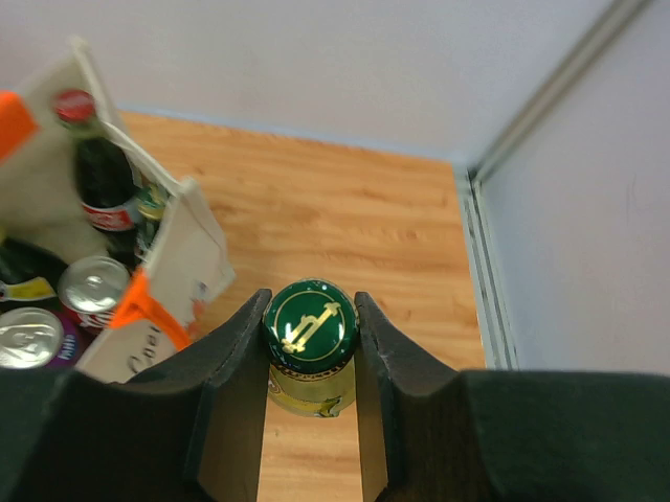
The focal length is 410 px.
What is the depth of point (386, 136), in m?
0.648
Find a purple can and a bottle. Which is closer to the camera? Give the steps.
Purple can: at (38, 337), depth ≈ 32.6 cm
Bottle: at (310, 319), depth ≈ 11.0 cm
Comparison: 11.0 < 32.6
Answer: bottle
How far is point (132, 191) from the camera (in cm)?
35.8
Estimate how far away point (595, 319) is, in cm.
46.4
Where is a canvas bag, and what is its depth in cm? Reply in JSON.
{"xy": [186, 271], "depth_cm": 31.3}
